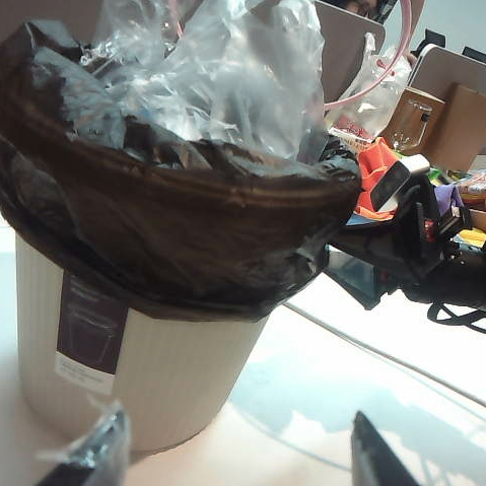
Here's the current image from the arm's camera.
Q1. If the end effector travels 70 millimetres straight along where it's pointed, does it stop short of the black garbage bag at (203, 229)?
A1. yes

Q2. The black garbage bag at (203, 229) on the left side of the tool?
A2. yes

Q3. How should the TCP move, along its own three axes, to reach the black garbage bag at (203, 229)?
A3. left 32 millimetres, down 27 millimetres, forward 142 millimetres

